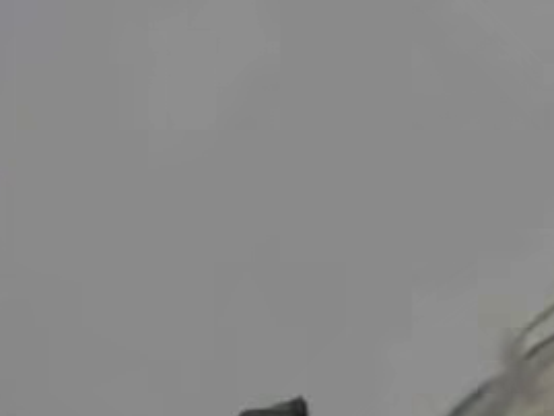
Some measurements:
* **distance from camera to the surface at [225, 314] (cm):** 64.5
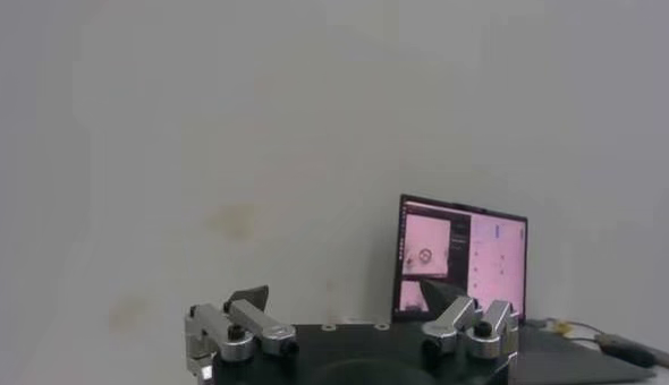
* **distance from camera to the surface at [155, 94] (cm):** 64.2
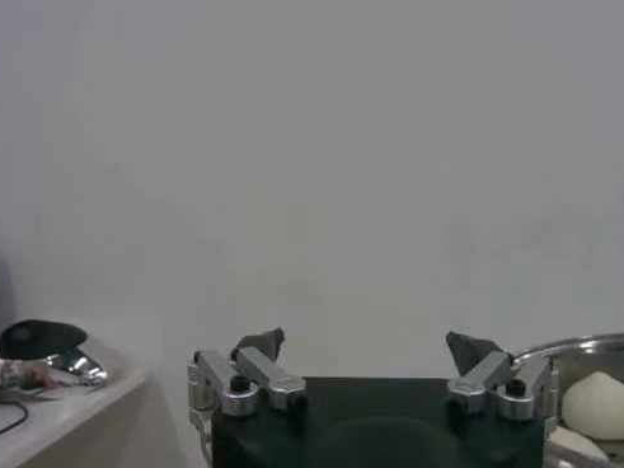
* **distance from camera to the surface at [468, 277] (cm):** 63.7
